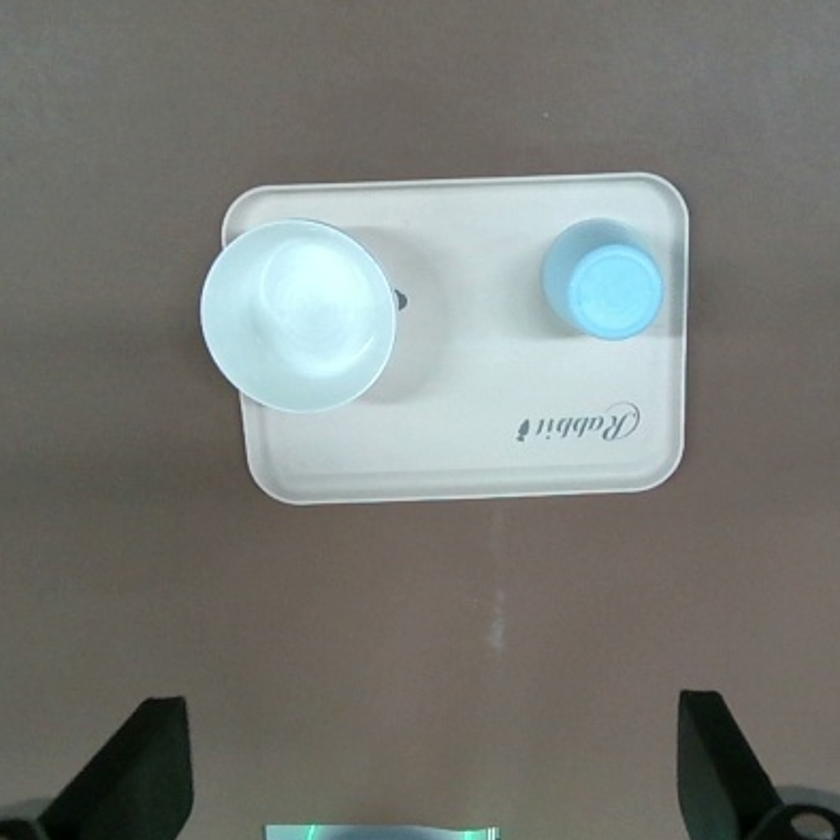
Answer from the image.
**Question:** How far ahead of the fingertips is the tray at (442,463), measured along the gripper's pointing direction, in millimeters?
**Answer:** It's 426mm.

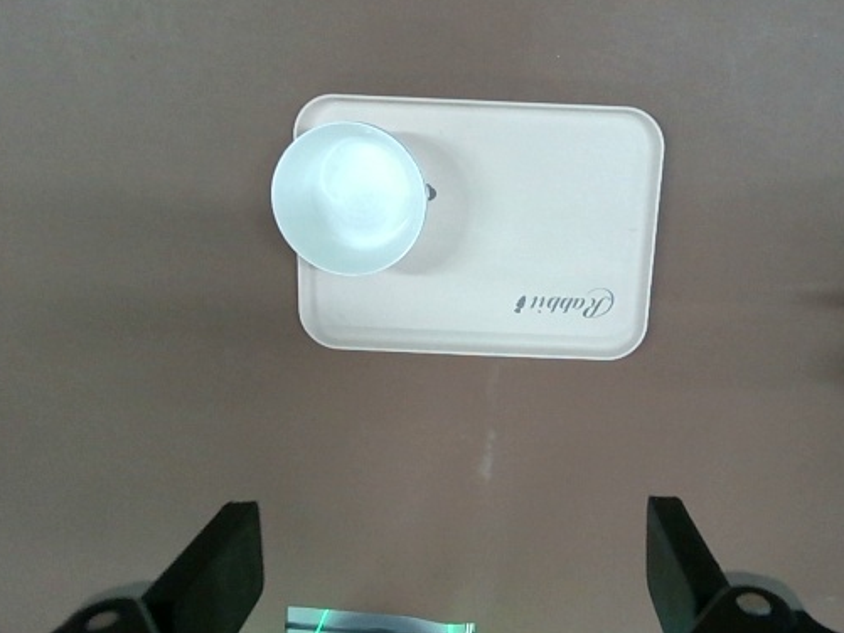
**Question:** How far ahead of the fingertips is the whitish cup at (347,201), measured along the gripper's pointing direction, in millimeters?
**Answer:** It's 387mm.

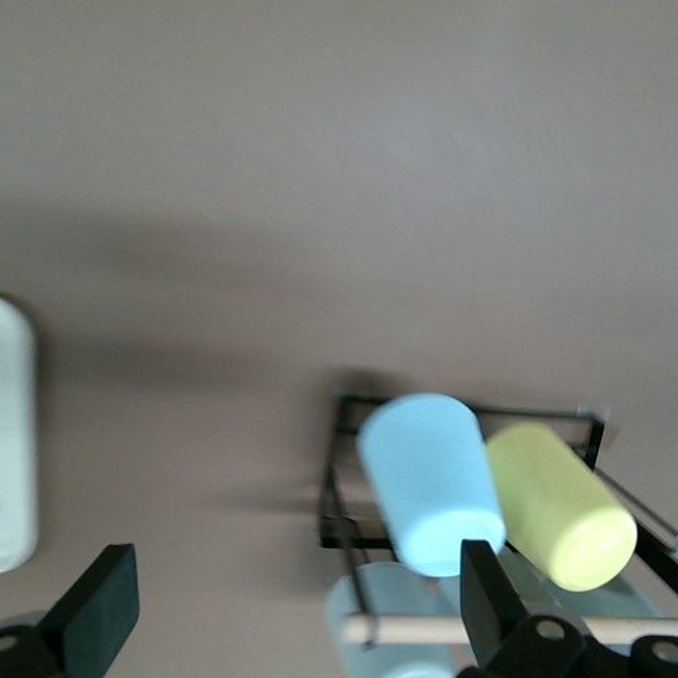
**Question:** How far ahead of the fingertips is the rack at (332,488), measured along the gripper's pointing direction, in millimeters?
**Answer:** It's 266mm.

